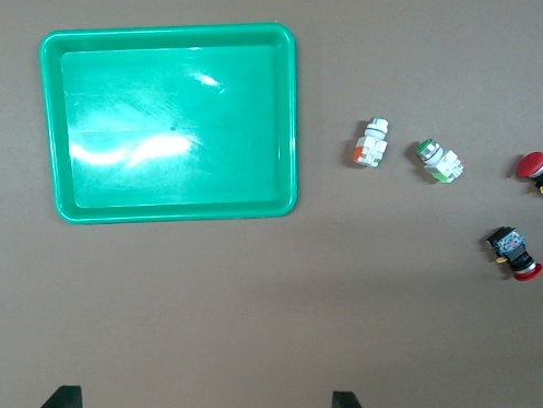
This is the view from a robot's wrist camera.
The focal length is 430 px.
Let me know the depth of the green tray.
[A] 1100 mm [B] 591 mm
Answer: B
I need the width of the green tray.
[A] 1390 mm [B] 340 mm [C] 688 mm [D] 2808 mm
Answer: B
